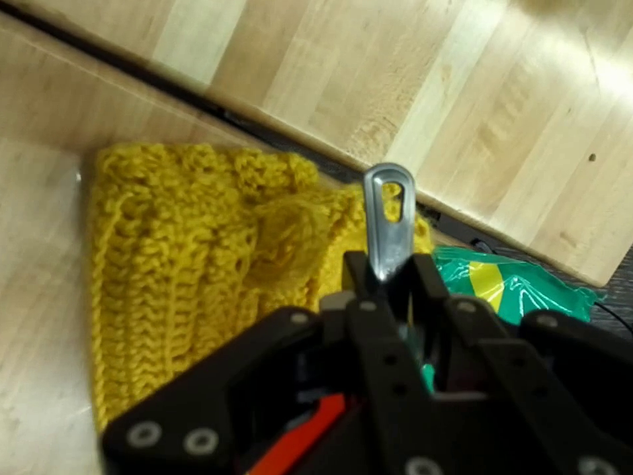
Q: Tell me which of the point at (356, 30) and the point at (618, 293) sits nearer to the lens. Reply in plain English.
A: the point at (356, 30)
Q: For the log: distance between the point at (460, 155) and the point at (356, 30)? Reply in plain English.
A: Somewhere around 0.103 m.
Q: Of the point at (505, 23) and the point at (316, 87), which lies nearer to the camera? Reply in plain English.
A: That's the point at (316, 87).
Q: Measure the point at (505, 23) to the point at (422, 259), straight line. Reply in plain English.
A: Best guess: 0.179 m.
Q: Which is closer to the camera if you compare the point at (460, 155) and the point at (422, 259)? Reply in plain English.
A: The closer one is the point at (422, 259).
